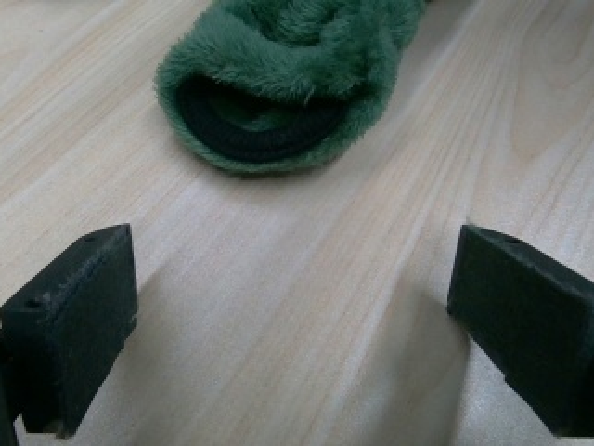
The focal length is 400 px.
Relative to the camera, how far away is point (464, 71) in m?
0.151

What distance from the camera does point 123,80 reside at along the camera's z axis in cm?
13.6

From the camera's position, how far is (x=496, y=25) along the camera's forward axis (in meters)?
0.165

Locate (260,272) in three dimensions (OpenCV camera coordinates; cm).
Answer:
(-1.0, 1.3, 10.8)

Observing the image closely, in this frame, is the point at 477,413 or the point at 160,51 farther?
the point at 160,51

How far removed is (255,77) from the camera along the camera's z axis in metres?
0.108

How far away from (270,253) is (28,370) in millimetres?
66

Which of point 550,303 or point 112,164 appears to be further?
point 112,164

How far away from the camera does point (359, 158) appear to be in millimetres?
129

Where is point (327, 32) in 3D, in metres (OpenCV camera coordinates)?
(0.008, -0.052, 0.111)

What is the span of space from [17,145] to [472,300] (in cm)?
13.5

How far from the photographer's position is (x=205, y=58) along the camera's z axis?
0.353 feet

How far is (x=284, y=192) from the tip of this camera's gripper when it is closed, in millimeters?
18

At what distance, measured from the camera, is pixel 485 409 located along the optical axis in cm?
9.7

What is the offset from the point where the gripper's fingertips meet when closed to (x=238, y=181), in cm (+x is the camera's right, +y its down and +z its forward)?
(-1.6, -2.0, 0.7)

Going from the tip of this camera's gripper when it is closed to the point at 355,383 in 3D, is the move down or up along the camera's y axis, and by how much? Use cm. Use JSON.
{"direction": "down", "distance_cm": 3.1}

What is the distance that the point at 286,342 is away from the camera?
0.328 ft

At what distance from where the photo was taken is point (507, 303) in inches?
2.90

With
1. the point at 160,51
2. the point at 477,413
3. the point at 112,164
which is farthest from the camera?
the point at 160,51

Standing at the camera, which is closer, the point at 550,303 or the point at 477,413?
the point at 550,303

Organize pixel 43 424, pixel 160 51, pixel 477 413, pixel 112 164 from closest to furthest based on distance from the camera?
pixel 43 424 → pixel 477 413 → pixel 112 164 → pixel 160 51

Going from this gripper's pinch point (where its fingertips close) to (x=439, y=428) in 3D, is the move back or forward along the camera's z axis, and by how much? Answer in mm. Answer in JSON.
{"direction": "back", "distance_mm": 19}

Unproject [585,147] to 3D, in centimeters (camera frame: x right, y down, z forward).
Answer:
(9.2, -2.4, 13.8)

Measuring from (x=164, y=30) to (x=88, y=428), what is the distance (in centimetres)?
13.6

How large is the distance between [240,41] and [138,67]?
0.053 m

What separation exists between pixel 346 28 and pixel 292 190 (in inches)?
1.83

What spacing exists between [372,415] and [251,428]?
2.8cm
